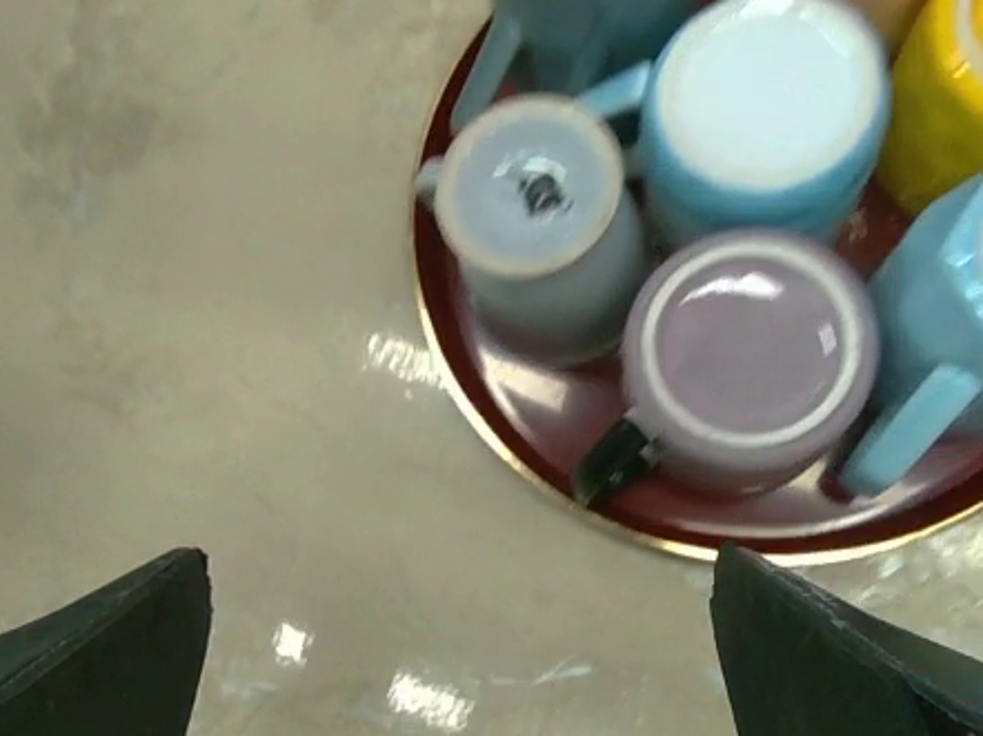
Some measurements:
By true physical size, the smaller of the blue handle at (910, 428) and the light blue mug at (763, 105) is the blue handle.
Considering only the image's vertical axis, the way the light blue mug lies from the blue handle is up.
For the light blue mug to be centred across the width of the image, it must move to the left.
